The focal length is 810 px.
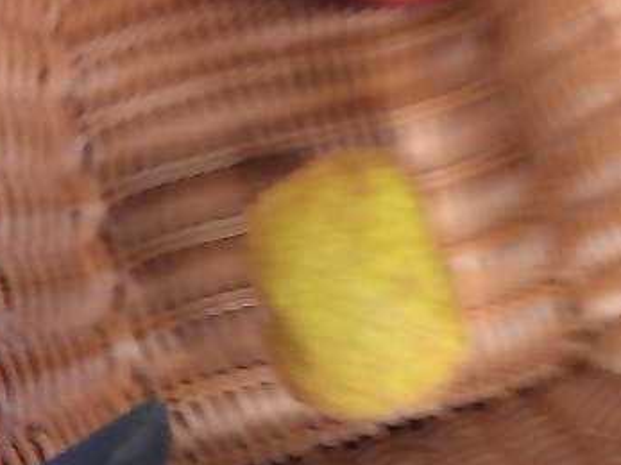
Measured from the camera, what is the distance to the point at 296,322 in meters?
0.202

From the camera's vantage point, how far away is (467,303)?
24.8 cm

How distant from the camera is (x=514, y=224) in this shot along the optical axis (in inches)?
9.87

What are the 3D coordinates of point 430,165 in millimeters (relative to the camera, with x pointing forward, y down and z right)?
(254, -21, 38)

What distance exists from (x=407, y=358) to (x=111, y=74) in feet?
0.426

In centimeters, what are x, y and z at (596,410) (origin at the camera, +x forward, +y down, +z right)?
(21.9, 5.0, 7.9)

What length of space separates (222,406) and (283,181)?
7.5cm

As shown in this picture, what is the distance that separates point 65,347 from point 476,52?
0.497 feet

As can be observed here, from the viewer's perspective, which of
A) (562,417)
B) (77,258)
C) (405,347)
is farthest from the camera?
(77,258)

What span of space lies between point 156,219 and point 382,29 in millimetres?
92

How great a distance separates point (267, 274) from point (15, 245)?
6.9cm

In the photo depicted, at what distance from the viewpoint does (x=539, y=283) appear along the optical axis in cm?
24.7

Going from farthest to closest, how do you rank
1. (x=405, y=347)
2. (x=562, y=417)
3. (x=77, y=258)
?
(x=77, y=258) > (x=562, y=417) > (x=405, y=347)

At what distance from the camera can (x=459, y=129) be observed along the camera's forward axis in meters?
0.256

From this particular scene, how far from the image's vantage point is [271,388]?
0.246 meters

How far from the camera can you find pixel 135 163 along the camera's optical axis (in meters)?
0.255

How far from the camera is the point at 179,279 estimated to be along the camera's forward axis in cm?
25.0

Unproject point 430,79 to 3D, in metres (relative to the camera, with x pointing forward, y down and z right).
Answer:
(0.258, -0.049, 0.038)

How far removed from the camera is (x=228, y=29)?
0.852ft

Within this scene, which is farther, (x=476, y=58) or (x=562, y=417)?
(x=476, y=58)

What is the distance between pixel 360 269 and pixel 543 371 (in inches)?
3.19

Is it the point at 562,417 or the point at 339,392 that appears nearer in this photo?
the point at 339,392

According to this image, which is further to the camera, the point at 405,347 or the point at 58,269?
the point at 58,269
